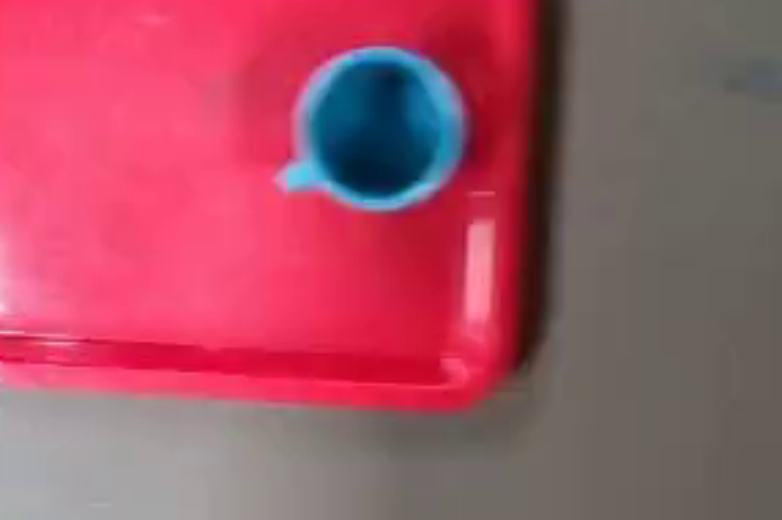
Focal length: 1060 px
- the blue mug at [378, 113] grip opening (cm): 8.3
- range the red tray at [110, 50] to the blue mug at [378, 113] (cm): 15.4
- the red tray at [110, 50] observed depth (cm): 58.3
